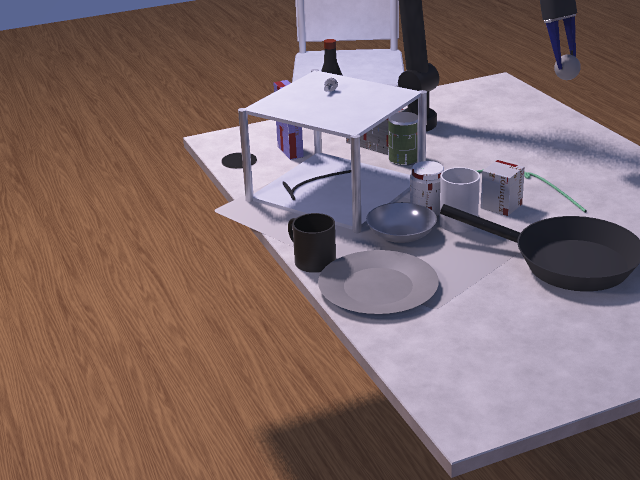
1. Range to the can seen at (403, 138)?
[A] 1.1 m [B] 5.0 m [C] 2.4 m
C
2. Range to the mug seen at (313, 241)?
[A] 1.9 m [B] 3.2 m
A
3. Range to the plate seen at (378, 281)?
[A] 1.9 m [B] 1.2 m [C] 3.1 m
A
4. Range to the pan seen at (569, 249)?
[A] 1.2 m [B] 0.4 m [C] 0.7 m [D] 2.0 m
D
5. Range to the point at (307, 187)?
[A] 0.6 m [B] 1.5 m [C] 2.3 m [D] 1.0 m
C
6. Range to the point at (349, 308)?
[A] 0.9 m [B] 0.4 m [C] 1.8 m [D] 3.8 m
C
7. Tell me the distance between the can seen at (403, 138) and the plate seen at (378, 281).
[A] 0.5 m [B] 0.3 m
A
